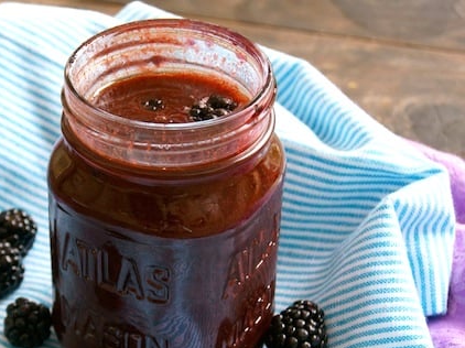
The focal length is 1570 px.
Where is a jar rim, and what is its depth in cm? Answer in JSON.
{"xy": [181, 26], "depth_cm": 53.7}
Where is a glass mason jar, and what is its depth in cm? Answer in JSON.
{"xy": [164, 204], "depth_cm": 50.1}
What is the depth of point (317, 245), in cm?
61.4
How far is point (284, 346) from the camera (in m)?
0.56
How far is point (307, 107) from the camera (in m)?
0.65
